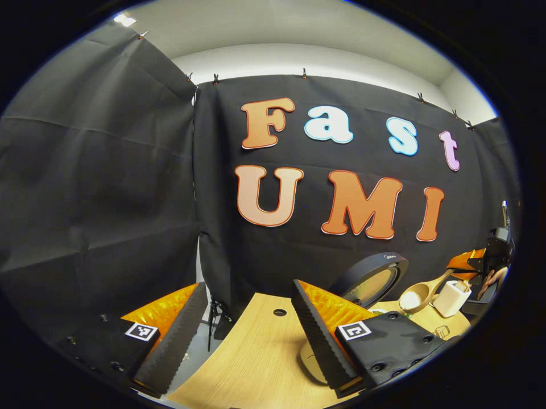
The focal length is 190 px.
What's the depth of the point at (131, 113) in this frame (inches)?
16.7 in
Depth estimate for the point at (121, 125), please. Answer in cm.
39.7 cm
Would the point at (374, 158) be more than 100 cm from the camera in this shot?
no
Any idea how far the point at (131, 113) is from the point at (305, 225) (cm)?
89.4 cm
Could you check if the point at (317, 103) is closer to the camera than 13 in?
no
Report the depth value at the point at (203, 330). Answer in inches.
39.3 in
